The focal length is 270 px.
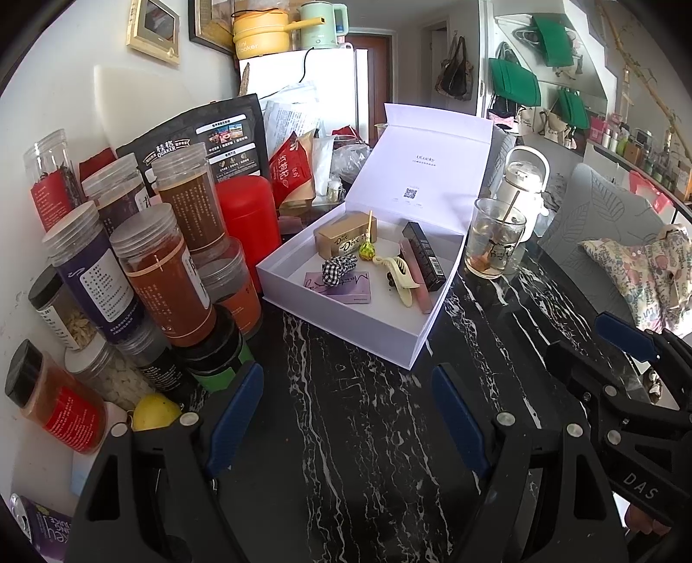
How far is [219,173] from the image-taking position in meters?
0.345

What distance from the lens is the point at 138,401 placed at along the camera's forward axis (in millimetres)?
214

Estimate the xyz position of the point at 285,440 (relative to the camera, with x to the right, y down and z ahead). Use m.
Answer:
(-0.057, 0.144, 0.226)

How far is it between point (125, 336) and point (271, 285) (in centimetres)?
19.5

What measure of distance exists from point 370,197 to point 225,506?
48.7 cm

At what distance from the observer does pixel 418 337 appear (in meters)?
0.244

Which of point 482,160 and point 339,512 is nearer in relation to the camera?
point 339,512

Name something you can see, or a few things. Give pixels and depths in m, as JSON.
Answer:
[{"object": "black marble table", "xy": [368, 433], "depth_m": 0.231}, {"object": "lollipop", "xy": [368, 250], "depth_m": 0.403}, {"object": "white box", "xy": [346, 320], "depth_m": 0.291}]

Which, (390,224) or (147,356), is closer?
(147,356)

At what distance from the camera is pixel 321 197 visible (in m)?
0.490

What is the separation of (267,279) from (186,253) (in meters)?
0.150

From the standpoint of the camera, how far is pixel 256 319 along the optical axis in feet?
1.042

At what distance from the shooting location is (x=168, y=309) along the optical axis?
0.180 metres

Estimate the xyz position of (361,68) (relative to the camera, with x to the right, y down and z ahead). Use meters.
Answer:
(0.068, -0.912, 0.791)

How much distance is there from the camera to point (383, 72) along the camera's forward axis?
2845 mm

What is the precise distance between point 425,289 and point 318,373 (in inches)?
6.98

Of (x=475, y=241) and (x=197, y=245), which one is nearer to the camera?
(x=197, y=245)

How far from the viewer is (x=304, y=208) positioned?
18.37 inches
